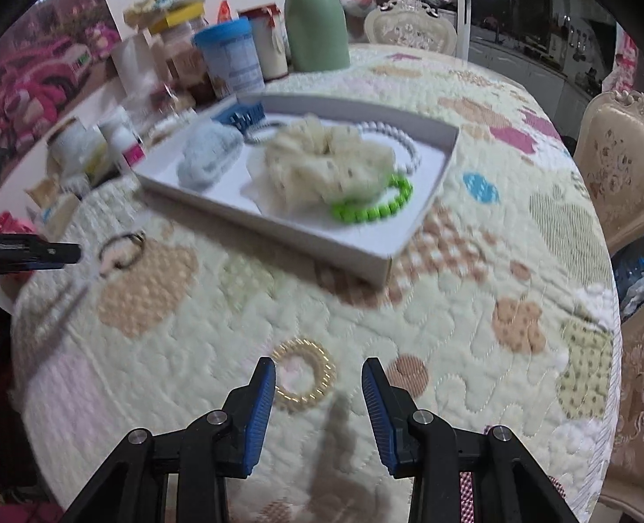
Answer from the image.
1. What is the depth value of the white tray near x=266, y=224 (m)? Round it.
Approximately 0.19 m.
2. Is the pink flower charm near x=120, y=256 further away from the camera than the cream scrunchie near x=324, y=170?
Yep.
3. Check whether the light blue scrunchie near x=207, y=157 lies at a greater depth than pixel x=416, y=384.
Yep.
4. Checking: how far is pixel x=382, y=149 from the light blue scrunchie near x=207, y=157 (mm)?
My estimate is 172 mm.
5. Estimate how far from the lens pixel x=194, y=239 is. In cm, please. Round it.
23 cm, roughly.
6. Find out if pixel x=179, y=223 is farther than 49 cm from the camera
Nope.
